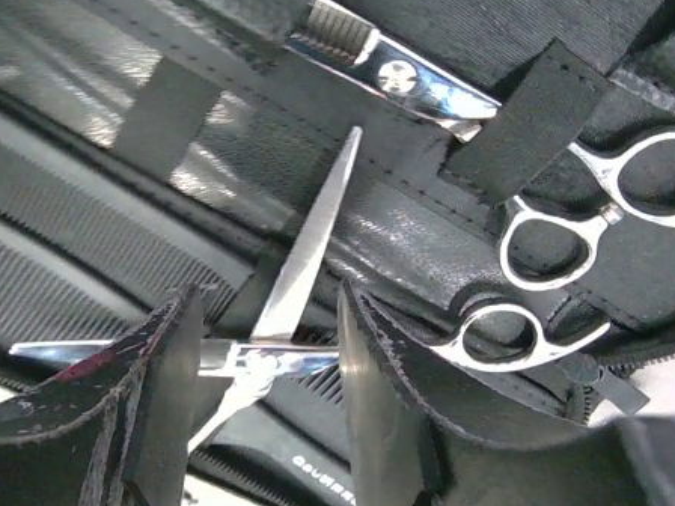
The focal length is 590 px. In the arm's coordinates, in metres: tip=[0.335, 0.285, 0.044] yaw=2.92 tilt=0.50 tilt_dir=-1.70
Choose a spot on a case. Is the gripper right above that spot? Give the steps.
Case: pixel (29, 44)
Spot straight below the gripper: (273, 266)
Offset right in the picture ≈ -0.062 m
Offset up in the picture ≈ 0.058 m
Picture right, in the arm's axes = (cos(yaw), sin(yaw)) = (cos(2.92), sin(2.92)) = (-0.976, 0.220)
Picture up, in the arm's axes = (-sin(yaw), cos(yaw)) = (-0.220, -0.976)
Move = offset right × picture right + offset up × picture up = -0.062 × (-0.976, 0.220) + 0.058 × (-0.220, -0.976) = (0.048, -0.070) m
New position = tip + move = (0.335, 0.285) + (0.048, -0.070) = (0.383, 0.215) m
Distance to move = √(0.048² + (-0.070)²) = 0.085 m
Lined up (within 0.02 m)? 0.085 ≥ 0.02, so no
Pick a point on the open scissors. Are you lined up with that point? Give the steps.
Open scissors: pixel (314, 232)
Spot straight below the gripper: (273, 266)
Offset right in the picture ≈ 0.011 m
Offset up in the picture ≈ 0.010 m
Picture right, in the arm's axes = (cos(yaw), sin(yaw)) = (cos(2.92), sin(2.92)) = (-0.976, 0.220)
Picture up, in the arm's axes = (-sin(yaw), cos(yaw)) = (-0.220, -0.976)
Move = offset right × picture right + offset up × picture up = 0.011 × (-0.976, 0.220) + 0.010 × (-0.220, -0.976) = (-0.013, -0.007) m
New position = tip + move = (0.335, 0.285) + (-0.013, -0.007) = (0.322, 0.278) m
Distance to move = √((-0.013)² + (-0.007)²) = 0.015 m
Lined up (within 0.02 m)? 0.015 < 0.02, so yes
